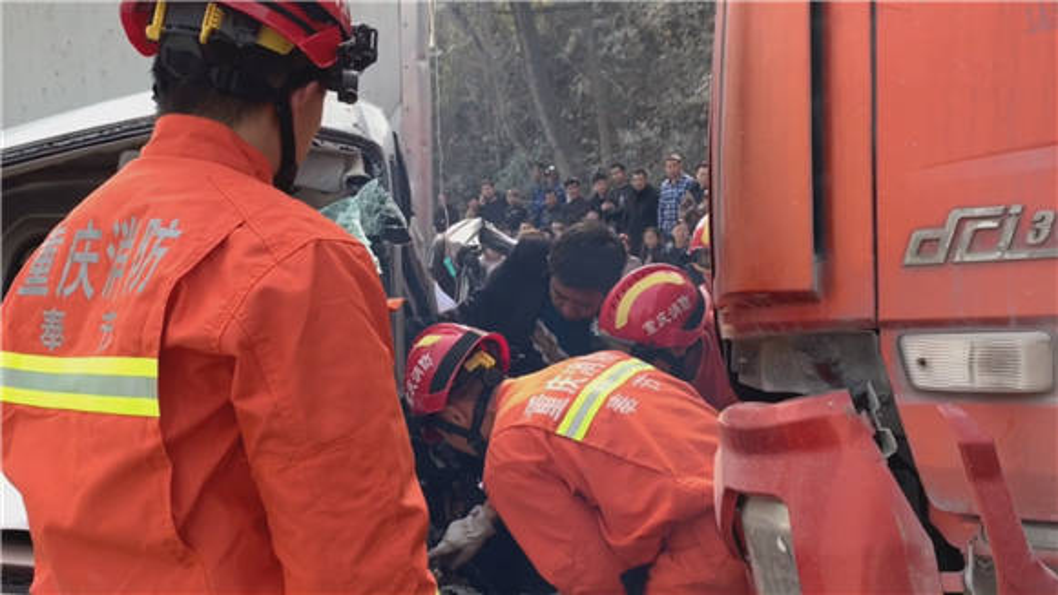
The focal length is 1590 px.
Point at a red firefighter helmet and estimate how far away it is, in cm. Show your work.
Position in the image: (655, 309)
Edges: (602, 309), (706, 307)
Apparent size = √((706 − 602)² + (309 − 307)²) = 104 px
Actual size ≈ 25.8 cm
Depth = focal length × actual size ÷ apparent size = 1590 × 25.8 ÷ 104 = 394.4 cm
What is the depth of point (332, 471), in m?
2.233
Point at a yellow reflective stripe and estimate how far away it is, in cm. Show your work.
Position in the image: (597, 396)
Edges: (560, 435), (633, 360)
Apparent size = √((633 − 560)² + (435 − 360)²) = 105 px
Actual size ≈ 22.4 cm
Depth = focal length × actual size ÷ apparent size = 1590 × 22.4 ÷ 105 = 339.2 cm
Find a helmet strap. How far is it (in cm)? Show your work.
Position in the image: (285, 145)
Edges: (283, 92), (287, 192)
Apparent size = √((287 − 283)² + (192 − 92)²) = 100 px
Actual size ≈ 15.4 cm
Depth = focal length × actual size ÷ apparent size = 1590 × 15.4 ÷ 100 = 244.9 cm
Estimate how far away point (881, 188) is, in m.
2.407
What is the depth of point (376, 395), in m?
2.268
